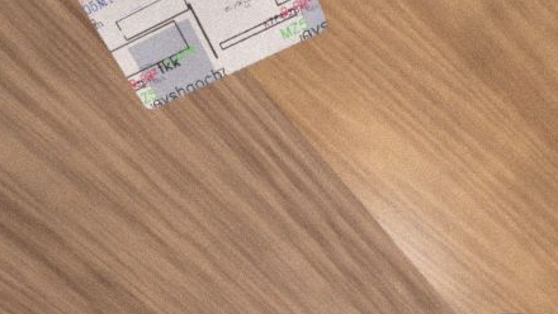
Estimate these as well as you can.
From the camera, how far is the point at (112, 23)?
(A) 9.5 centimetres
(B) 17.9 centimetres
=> B
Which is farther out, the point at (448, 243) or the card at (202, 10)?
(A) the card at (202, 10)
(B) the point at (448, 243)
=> B
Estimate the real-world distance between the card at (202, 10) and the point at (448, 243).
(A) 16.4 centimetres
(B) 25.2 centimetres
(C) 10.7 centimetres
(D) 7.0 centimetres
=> A
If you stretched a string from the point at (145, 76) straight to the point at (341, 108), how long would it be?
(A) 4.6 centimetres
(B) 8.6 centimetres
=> B
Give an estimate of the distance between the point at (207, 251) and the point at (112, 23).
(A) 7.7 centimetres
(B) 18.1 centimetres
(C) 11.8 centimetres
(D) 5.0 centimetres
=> C
